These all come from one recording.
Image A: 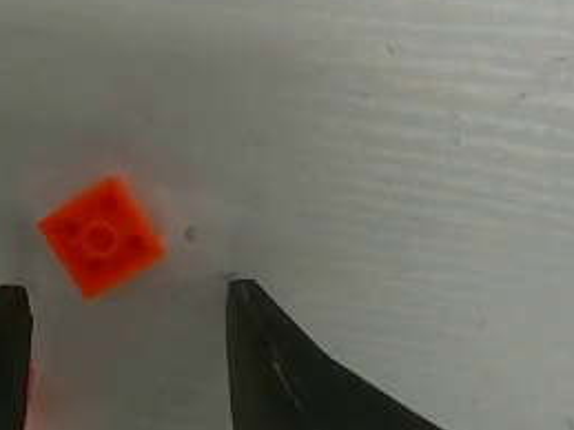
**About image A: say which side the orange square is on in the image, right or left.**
left

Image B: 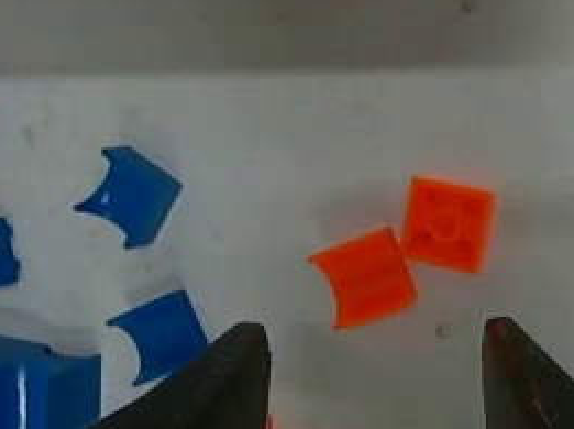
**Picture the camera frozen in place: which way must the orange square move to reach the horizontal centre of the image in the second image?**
left

